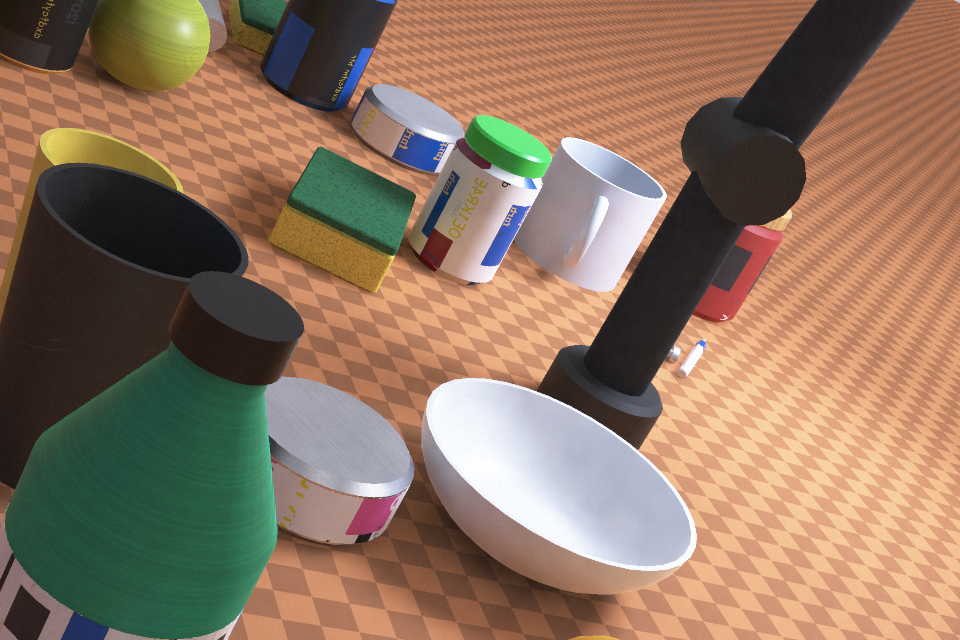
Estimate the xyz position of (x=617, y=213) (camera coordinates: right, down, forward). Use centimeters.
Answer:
(9.7, -7.5, 108.1)

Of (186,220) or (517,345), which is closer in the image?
(186,220)

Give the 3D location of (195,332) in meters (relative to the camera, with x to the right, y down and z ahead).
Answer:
(-0.067, 0.003, 0.361)

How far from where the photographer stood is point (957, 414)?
4.178ft

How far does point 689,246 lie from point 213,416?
0.506 m

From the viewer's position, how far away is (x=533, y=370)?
3.062ft

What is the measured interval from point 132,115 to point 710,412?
424 mm

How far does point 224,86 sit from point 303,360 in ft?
1.248

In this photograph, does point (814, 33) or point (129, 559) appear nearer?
point (129, 559)

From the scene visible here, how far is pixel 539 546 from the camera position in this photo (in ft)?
2.197

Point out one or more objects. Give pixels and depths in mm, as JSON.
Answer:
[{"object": "can", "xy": [405, 128], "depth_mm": 1131}, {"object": "pencil", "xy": [691, 359], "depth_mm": 1061}]

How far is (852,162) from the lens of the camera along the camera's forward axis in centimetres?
204.7

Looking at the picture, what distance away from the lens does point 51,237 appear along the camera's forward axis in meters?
0.548

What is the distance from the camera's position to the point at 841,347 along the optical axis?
1.282 metres

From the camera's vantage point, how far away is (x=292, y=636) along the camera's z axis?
59.6cm

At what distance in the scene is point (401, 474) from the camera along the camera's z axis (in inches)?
26.44

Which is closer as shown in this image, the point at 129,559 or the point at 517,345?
the point at 129,559

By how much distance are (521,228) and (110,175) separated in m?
0.542
